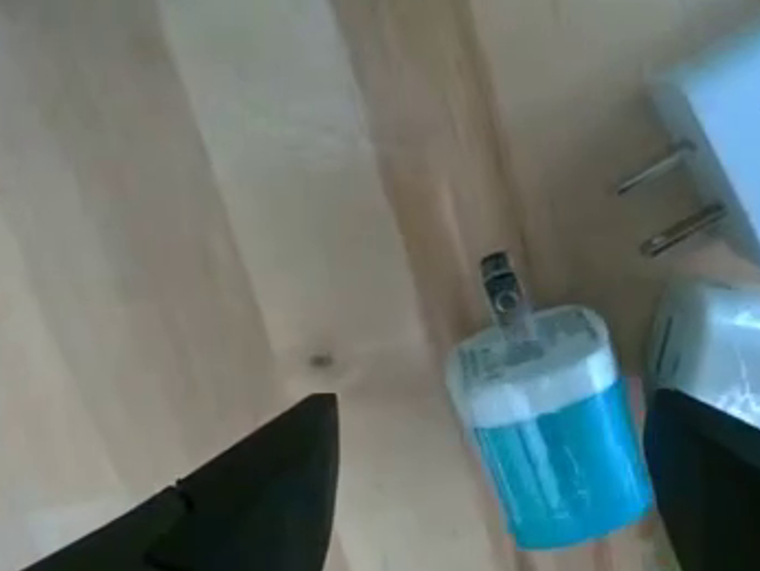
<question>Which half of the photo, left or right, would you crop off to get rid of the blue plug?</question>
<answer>Right</answer>
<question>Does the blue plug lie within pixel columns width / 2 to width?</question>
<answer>Yes</answer>
